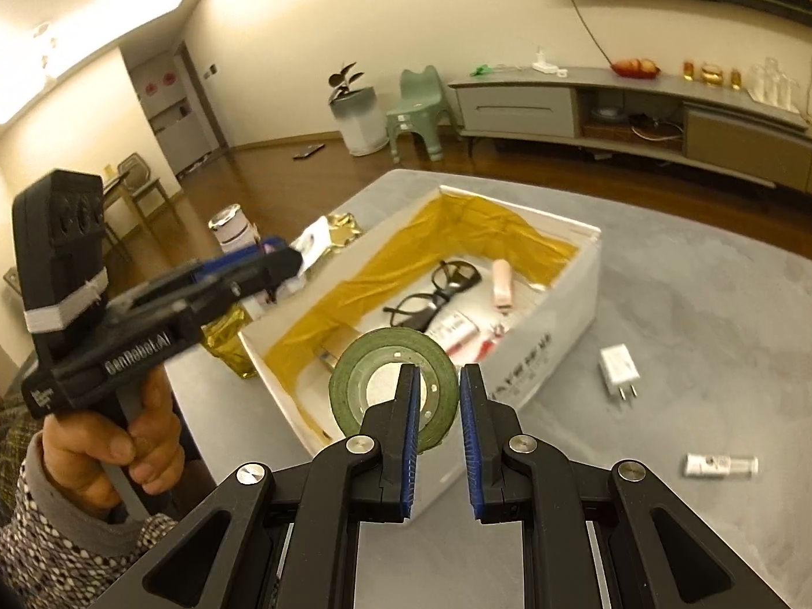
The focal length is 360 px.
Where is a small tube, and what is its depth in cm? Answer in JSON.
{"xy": [501, 284], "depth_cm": 41.2}
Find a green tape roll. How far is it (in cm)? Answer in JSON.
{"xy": [352, 385], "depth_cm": 12.4}
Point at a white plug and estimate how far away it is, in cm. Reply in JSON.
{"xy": [619, 371], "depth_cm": 30.1}
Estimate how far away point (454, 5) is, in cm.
153.6
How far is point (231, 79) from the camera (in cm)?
328.2
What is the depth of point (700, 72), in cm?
105.6
